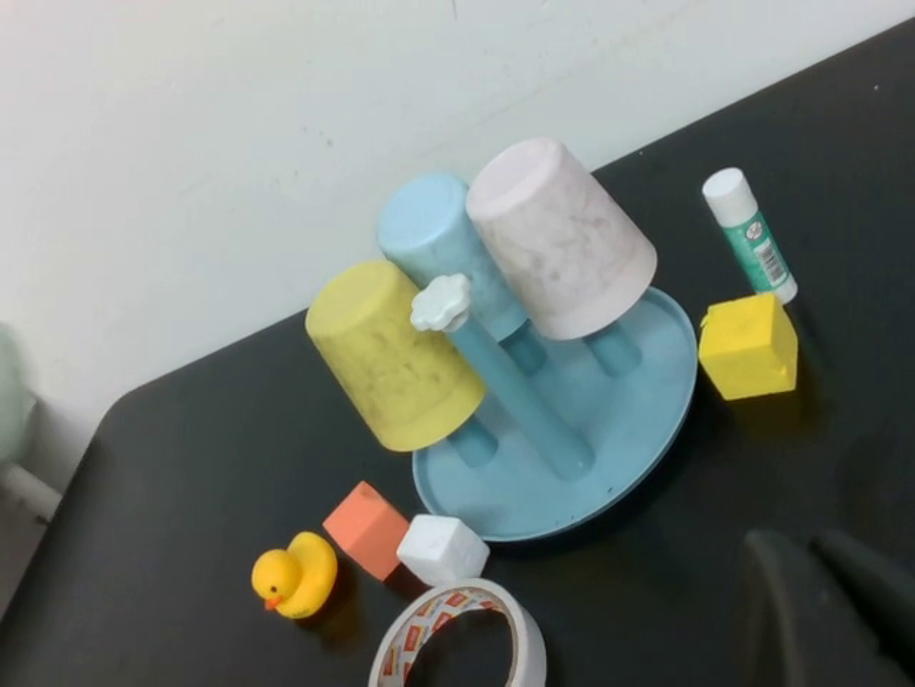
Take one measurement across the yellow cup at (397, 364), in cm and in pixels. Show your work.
Actual size ≈ 9.7 cm
Edges: (337, 278), (447, 435)
Size in the image = √((447 − 337)² + (435 − 278)²) = 192 px
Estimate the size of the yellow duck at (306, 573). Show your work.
Actual size ≈ 4.2 cm
Edges: (264, 597), (335, 557)
Size in the image = √((335 − 264)² + (597 − 557)²) = 81 px
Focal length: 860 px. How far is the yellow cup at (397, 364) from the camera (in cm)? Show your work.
Depth = focal length × actual size ÷ size in the image = 860 × 9.7 ÷ 192 = 43.4 cm
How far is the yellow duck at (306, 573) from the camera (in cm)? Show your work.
Depth = focal length × actual size ÷ size in the image = 860 × 4.2 ÷ 81 = 44.6 cm
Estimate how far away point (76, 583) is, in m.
0.653
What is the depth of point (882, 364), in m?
0.327
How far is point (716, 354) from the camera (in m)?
0.345
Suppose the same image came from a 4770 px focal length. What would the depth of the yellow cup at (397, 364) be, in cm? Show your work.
Depth = focal length × actual size ÷ size in the image = 4770 × 9.7 ÷ 192 = 241.0 cm
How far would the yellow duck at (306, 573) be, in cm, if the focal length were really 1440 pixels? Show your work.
Depth = focal length × actual size ÷ size in the image = 1440 × 4.2 ÷ 81 = 74.7 cm
